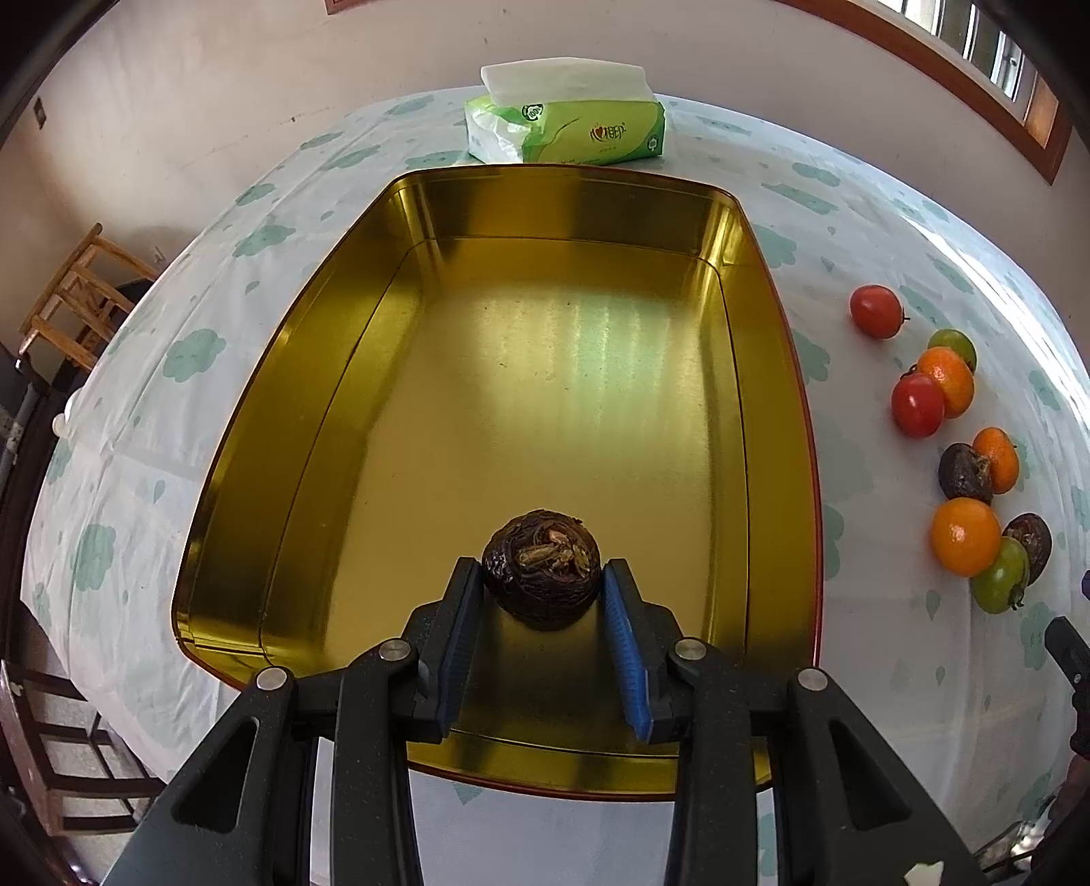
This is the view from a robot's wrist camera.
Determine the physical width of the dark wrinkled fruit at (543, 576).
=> 3.3 cm
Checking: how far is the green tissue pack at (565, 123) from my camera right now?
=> 21.4 cm
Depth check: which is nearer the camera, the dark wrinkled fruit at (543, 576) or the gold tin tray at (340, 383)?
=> the dark wrinkled fruit
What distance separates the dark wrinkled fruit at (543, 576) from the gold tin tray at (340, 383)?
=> 13.0 cm
